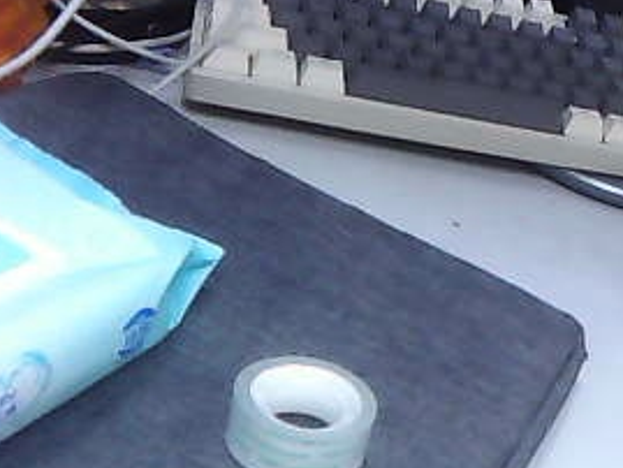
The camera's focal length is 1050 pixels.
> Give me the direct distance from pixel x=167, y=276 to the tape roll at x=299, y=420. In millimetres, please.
66
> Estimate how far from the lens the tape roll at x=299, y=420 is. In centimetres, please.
35.1
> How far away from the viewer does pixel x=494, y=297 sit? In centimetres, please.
44.5
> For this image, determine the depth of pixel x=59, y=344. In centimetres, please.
33.3
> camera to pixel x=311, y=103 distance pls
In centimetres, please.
56.5
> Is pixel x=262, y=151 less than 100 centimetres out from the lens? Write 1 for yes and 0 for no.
1
